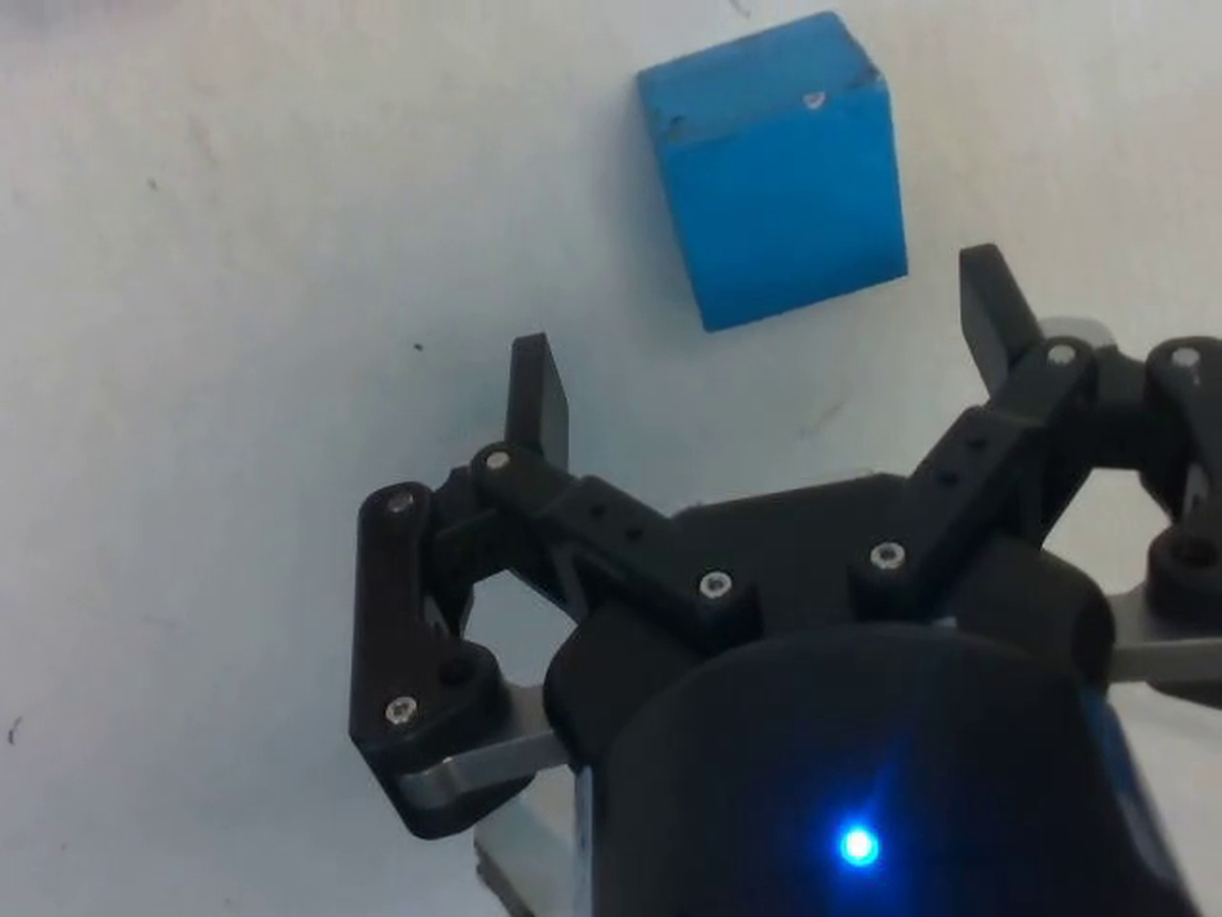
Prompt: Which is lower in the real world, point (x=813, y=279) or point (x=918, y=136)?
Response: point (x=918, y=136)

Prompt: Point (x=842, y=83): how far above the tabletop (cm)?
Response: 4.4

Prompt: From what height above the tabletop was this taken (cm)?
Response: 28.5

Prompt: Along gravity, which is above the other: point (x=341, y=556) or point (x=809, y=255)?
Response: point (x=809, y=255)

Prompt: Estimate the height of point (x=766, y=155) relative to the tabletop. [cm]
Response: 4.9

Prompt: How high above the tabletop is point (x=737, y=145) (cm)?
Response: 4.8

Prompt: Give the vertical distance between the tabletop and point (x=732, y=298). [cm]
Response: 5.0

